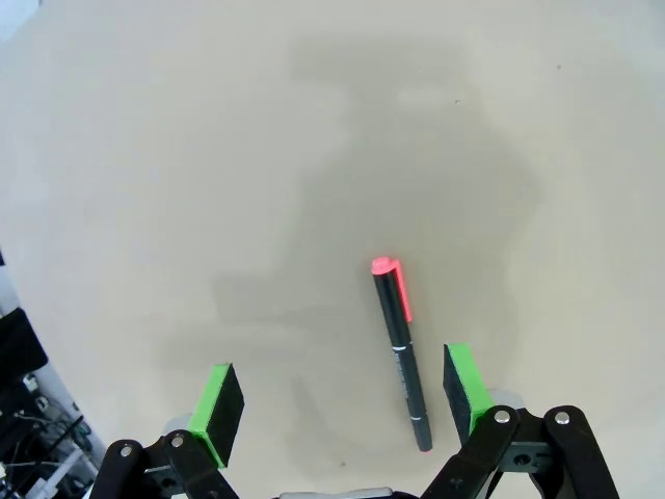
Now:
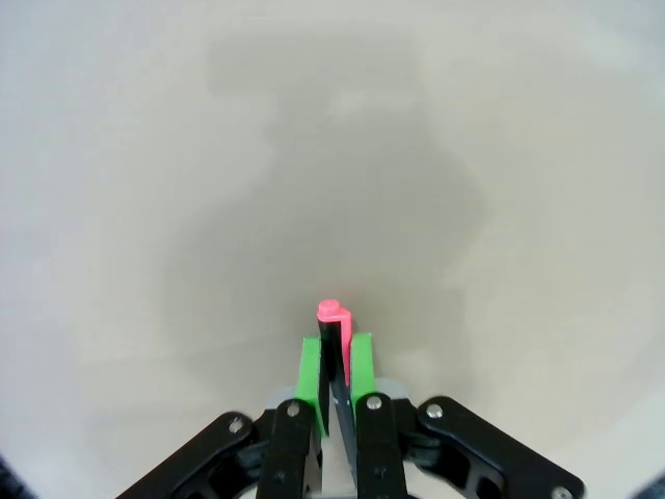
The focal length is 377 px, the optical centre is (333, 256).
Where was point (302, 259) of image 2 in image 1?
[427, 213]
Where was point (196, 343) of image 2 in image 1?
[318, 283]
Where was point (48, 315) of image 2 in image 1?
[166, 249]
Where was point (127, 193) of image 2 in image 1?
[274, 141]
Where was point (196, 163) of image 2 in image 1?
[345, 121]
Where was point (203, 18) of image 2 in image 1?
out of view
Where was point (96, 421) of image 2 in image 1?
[191, 358]
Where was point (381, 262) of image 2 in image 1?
[492, 223]
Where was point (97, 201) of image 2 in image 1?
[242, 145]
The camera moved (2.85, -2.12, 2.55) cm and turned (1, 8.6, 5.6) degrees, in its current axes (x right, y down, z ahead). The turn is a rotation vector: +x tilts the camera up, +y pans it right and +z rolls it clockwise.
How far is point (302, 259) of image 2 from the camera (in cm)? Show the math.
In image 1: (427, 213)
Lens distortion: small
Without the rotation = (427, 213) rotated by (-1, -8.6, -5.6) degrees = (364, 215)
Parallax in x = 364 - 302 = 62 px
Pixels from centre = 364 - 333 = 31 px
Depth = (focal length * move right - pixels from centre * move ahead) / parallax = (377 * 2.85 - 31 * 2.55) / 62 = (1074.45 - 79.05) / 62 = 995.4 / 62 = 16.1 cm
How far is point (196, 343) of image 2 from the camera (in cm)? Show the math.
In image 1: (318, 283)
Lens distortion: too large to triangulate
Depth by eye ~ 16.6 cm
